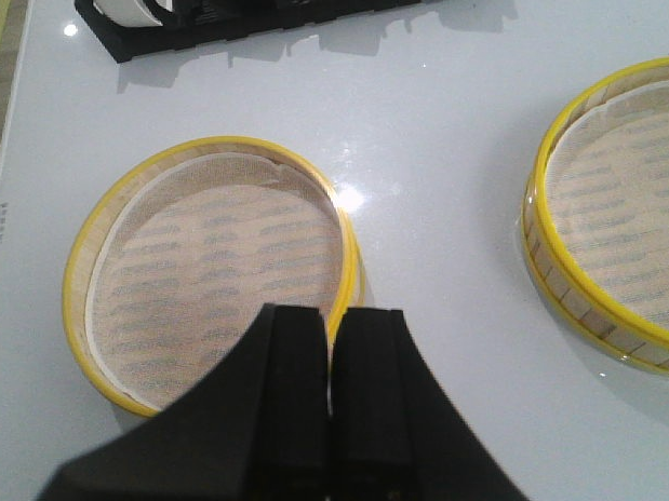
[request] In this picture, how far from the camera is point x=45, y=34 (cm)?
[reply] Depth: 60.1 centimetres.
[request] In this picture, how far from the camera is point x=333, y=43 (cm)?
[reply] Depth: 52.6 centimetres.
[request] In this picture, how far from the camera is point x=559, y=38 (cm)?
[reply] Depth: 48.3 centimetres.
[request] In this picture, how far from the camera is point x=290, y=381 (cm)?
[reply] Depth: 8.9 centimetres.
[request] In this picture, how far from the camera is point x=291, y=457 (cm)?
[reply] Depth: 7.4 centimetres.
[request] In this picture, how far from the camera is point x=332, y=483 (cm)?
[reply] Depth: 7.5 centimetres.
